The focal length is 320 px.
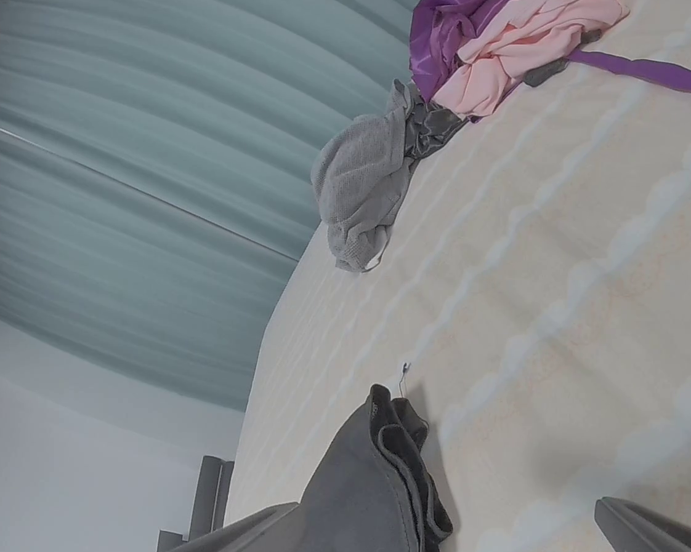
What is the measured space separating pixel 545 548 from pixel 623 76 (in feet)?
0.93

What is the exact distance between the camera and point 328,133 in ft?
4.96

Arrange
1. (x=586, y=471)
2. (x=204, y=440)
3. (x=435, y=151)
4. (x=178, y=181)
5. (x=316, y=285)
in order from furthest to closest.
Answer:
(x=204, y=440) → (x=178, y=181) → (x=316, y=285) → (x=435, y=151) → (x=586, y=471)

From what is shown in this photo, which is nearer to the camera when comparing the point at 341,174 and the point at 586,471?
the point at 586,471

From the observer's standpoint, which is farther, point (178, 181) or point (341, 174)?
point (178, 181)

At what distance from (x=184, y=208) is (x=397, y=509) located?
6.181ft

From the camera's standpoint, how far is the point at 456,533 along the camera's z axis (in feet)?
0.39

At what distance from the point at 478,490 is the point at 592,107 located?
255 mm

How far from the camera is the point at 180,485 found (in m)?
2.12

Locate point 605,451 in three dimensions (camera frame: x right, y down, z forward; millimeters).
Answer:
(91, 61, 77)

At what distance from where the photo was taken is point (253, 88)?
1.43m

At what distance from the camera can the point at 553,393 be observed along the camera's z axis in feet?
0.36

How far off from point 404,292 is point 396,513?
0.20 metres

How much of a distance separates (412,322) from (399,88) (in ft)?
1.29

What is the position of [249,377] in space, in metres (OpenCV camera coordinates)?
(-0.762, 0.743, 2.427)

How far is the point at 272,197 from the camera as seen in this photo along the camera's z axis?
1697mm

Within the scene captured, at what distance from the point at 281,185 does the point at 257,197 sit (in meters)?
0.15

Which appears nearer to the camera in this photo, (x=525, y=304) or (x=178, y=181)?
(x=525, y=304)

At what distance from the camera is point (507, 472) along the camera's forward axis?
112mm

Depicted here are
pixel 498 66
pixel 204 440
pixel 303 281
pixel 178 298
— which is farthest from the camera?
pixel 204 440

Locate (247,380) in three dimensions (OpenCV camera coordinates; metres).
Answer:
(-0.790, 0.772, 2.445)

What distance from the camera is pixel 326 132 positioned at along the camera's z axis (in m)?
1.51

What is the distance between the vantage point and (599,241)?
124mm
